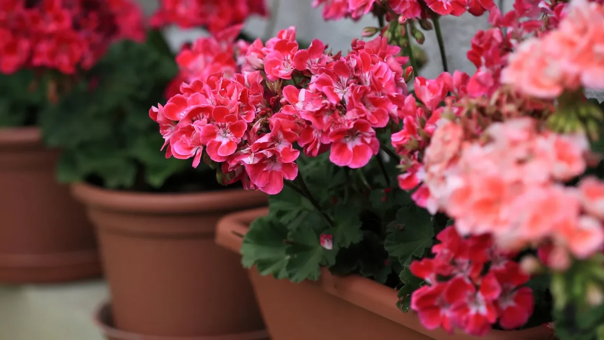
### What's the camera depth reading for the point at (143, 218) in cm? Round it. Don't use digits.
one hundred seventeen centimetres

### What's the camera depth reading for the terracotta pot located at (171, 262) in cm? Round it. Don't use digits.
one hundred eighteen centimetres

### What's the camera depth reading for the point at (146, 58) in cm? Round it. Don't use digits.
one hundred forty centimetres

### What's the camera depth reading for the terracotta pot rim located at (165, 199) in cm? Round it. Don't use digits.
one hundred fourteen centimetres

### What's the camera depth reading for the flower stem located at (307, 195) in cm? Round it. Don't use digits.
eighty-seven centimetres

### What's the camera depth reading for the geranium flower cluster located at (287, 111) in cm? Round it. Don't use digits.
seventy-nine centimetres

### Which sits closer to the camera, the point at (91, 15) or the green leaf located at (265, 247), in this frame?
the green leaf located at (265, 247)

